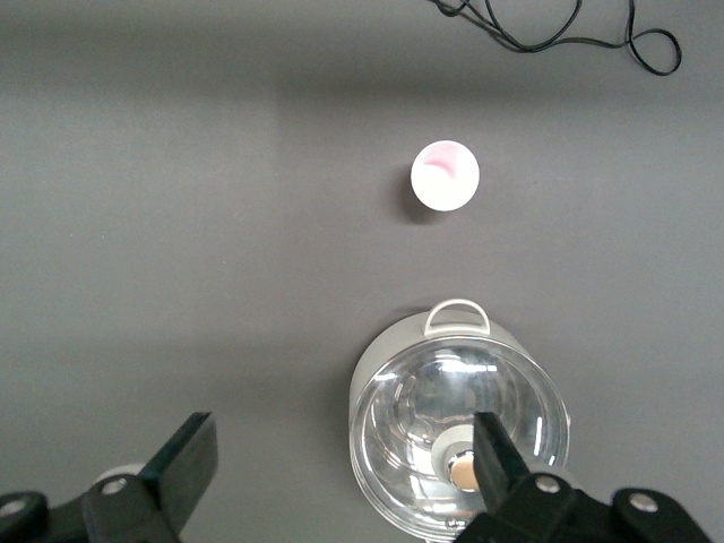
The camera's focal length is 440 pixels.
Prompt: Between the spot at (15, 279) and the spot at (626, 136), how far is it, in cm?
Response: About 82.9 cm.

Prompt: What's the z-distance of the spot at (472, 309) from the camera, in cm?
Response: Somewhere near 59.2 cm.

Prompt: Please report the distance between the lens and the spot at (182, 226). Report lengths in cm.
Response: Maybe 57.4 cm.

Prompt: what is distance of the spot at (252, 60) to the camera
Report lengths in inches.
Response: Roughly 21.6 in.

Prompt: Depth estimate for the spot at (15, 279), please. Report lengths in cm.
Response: 58.0 cm or so.

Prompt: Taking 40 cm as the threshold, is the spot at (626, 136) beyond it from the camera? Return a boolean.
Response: True

